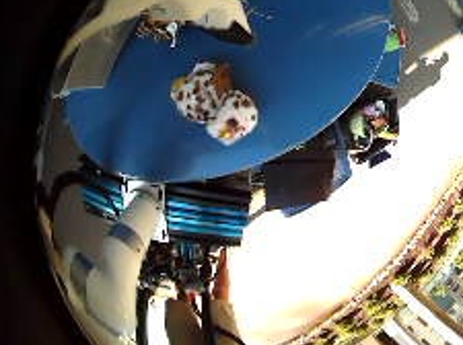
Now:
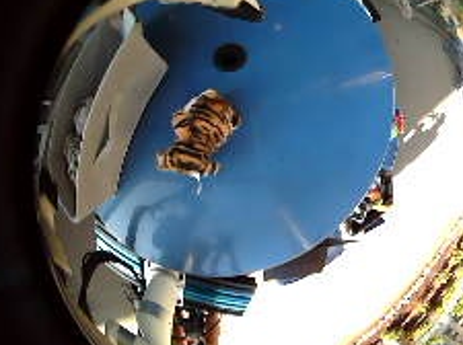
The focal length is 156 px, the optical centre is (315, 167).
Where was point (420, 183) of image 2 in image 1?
[424, 121]
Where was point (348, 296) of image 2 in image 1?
[356, 236]
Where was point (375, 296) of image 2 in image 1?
[382, 238]
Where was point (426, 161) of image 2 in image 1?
[430, 98]
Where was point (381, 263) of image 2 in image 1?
[387, 202]
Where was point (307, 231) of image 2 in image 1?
[304, 109]
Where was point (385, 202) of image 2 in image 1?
[390, 129]
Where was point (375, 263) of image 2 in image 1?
[381, 202]
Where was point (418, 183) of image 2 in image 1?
[422, 121]
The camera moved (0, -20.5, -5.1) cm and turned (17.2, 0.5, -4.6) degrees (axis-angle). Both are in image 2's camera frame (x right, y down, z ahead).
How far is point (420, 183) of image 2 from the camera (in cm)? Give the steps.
Same point in image 1: (424, 121)
Lens distortion: too large to triangulate
Depth by eye: about 223.4 cm
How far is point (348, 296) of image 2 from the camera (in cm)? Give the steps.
Same point in image 1: (356, 236)
Lens distortion: too large to triangulate
Depth by eye: about 187.9 cm
